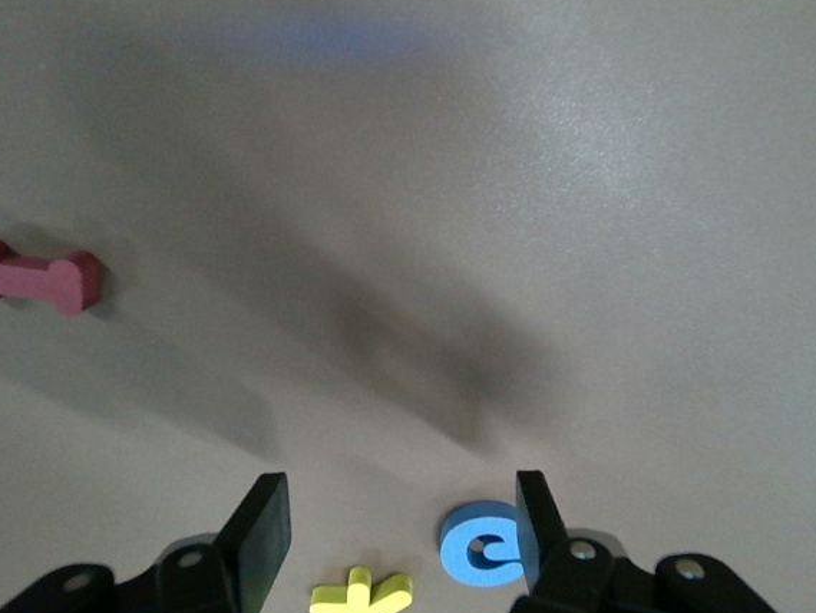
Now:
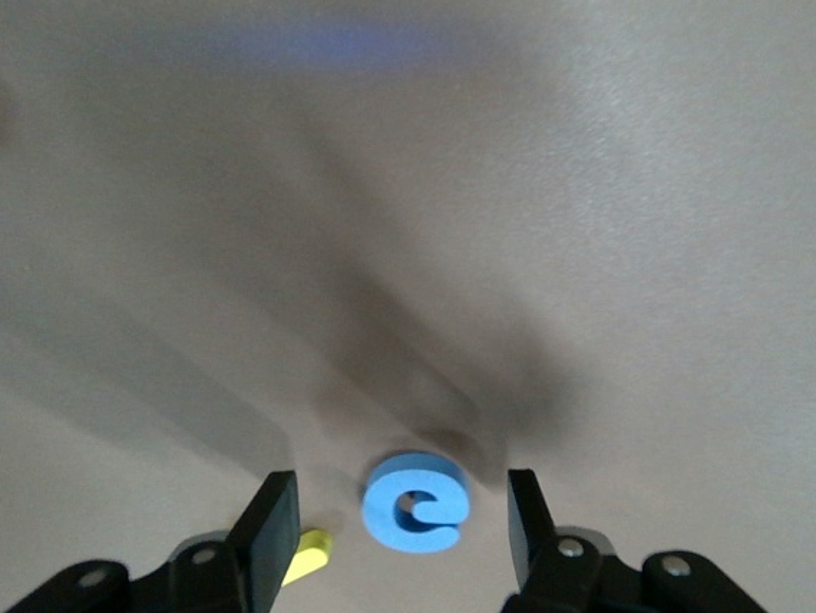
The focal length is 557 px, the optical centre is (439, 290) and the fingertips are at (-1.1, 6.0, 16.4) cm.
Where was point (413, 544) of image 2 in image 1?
[487, 579]
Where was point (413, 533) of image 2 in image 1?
[486, 570]
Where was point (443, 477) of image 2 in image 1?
[507, 521]
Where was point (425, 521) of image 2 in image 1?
[494, 559]
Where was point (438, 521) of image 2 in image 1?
[505, 558]
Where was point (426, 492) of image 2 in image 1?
[493, 535]
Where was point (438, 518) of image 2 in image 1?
[505, 556]
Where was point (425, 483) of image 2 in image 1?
[492, 527]
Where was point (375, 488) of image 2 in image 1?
[450, 536]
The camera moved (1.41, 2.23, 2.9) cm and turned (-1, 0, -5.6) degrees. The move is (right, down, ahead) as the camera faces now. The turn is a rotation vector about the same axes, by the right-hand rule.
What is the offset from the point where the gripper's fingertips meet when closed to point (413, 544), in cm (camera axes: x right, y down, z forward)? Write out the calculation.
In image 1: (487, 579)
Lens distortion: small
Without the rotation = (487, 579) rotated by (1, 0, 5.6) degrees = (459, 570)
Disparity in x = 459 - 413 = 46 px
Pixels from centre = 459 - 439 = 20 px
Depth = (focal length * move right - pixels from centre * move ahead) / disparity = (557 * 1.41 - 20 * 2.9) / 46 = (785.37 - 58) / 46 = 727.37 / 46 = 15.8 cm
Right of the camera = (x - centre x) * depth / focal length = (413 - 439) * 15.8 / 557 = -0.7 cm
Down from the camera = (y - centre y) * depth / focal length = (544 - 290) * 15.8 / 557 = 7.2 cm
From the fingertips = (right, down, depth) - fingertips = (-0.7, 7.2, 15.8) - (-1.1, 6.0, 16.4) = (0.4, 1.2, -0.6) cm
If I closed now, would that point be between the fingertips? maybe
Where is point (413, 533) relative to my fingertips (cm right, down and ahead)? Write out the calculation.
In image 1: (486, 570)
Lens distortion: small
Without the rotation = (486, 570) rotated by (1, 0, 5.6) degrees = (459, 561)
Disparity in x = 459 - 413 = 46 px
Pixels from centre = 459 - 439 = 20 px
Depth = (focal length * move right - pixels from centre * move ahead) / disparity = (557 * 1.41 - 20 * 2.9) / 46 = (785.37 - 58) / 46 = 727.37 / 46 = 15.8 cm
Right of the camera = (x - centre x) * depth / focal length = (413 - 439) * 15.8 / 557 = -0.7 cm
Down from the camera = (y - centre y) * depth / focal length = (533 - 290) * 15.8 / 557 = 6.9 cm
From the fingertips = (right, down, depth) - fingertips = (-0.7, 6.9, 15.8) - (-1.1, 6.0, 16.4) = (0.4, 0.9, -0.6) cm
If I closed now, would that point be between the fingertips? yes
